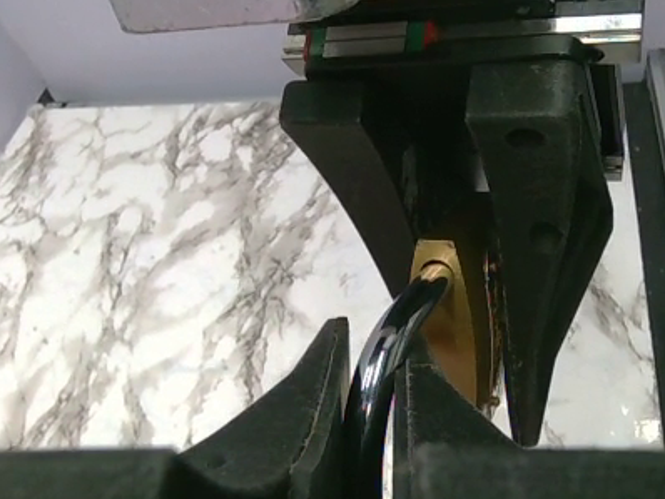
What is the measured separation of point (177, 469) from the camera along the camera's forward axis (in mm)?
42

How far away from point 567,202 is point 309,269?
1.534 ft

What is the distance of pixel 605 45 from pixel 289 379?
0.288 ft

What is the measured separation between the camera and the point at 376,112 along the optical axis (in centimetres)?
14.6

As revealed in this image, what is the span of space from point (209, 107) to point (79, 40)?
0.189 meters

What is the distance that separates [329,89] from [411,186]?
0.034 meters

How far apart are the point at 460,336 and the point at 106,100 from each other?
33.17 inches

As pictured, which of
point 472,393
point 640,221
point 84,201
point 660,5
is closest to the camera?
point 472,393

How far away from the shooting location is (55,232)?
70.6cm

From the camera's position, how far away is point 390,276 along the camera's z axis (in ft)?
0.604

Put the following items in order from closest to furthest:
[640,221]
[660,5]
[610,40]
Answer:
[610,40]
[640,221]
[660,5]

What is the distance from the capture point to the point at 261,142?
72.8cm

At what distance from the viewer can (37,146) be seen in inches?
31.82

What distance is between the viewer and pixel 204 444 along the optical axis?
0.085 m

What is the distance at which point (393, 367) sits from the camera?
0.408 feet

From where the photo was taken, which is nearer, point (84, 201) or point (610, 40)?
point (610, 40)

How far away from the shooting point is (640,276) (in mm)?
521

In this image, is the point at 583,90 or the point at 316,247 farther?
the point at 316,247

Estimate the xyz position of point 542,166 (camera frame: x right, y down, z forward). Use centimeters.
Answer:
(4.4, -1.8, 13.3)

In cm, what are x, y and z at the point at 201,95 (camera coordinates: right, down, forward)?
(-16.4, -19.5, 85.7)

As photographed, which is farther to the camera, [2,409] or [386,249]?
[2,409]

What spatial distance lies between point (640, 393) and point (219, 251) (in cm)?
39.4

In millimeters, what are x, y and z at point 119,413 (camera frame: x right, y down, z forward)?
(-172, 134, 551)
